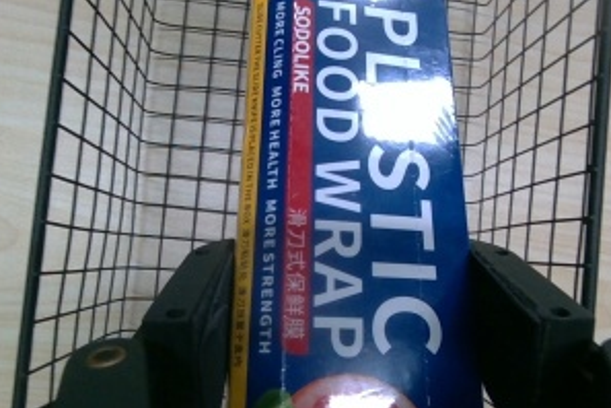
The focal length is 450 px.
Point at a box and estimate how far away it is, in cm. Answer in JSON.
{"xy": [330, 322], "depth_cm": 8.1}
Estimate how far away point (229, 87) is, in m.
0.19
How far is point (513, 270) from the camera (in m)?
0.09
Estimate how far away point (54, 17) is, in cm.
18.6
